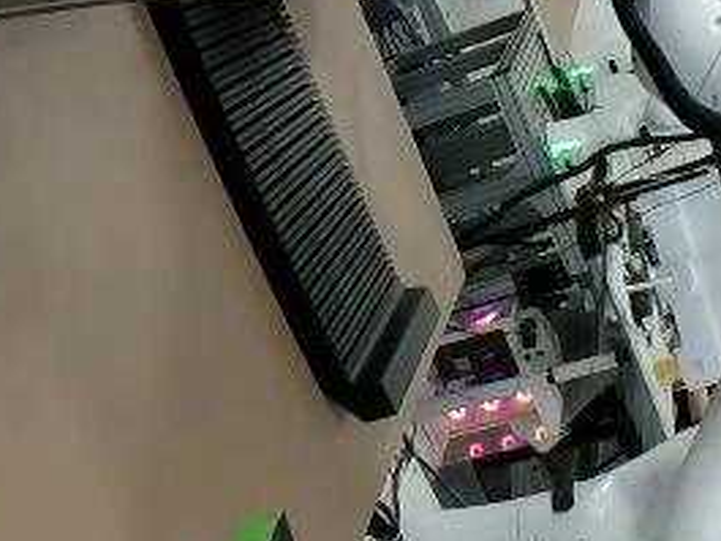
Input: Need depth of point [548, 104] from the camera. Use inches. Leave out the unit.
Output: 110.5
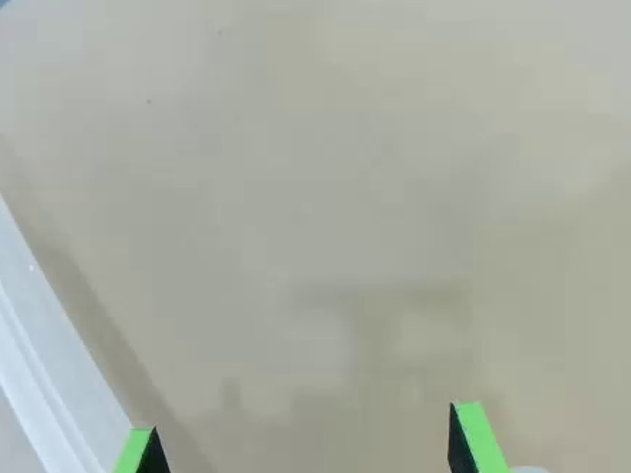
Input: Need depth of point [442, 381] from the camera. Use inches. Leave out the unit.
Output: 9.2
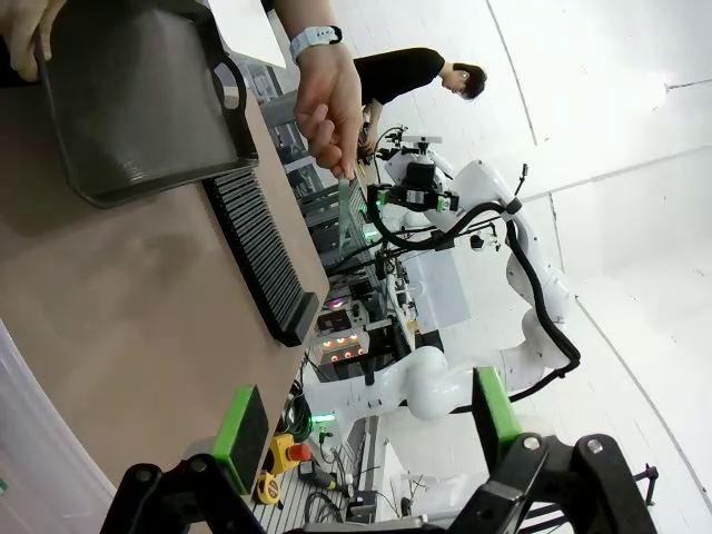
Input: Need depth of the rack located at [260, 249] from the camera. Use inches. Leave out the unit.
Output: 28.6
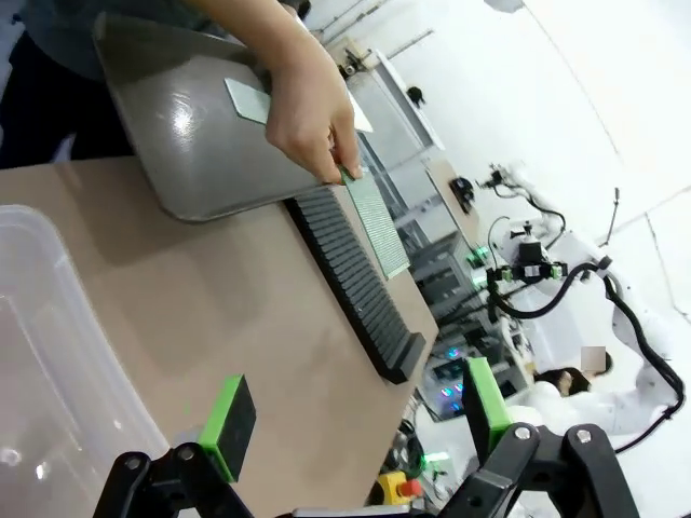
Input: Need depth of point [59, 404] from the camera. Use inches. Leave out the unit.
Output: 10.0
